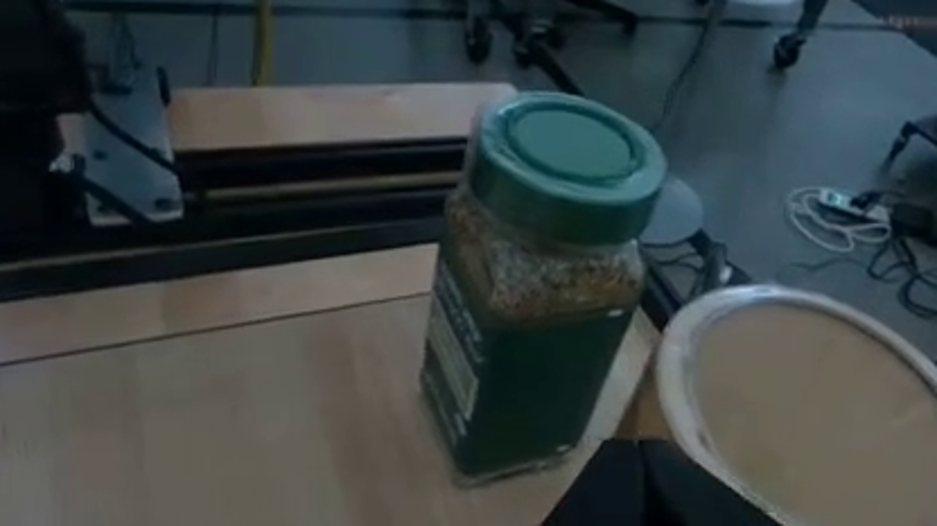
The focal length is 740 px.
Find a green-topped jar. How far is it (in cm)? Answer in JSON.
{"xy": [552, 202], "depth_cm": 15.6}
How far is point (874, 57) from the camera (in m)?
3.145
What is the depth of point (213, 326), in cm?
24.7
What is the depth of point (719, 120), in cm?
242.7
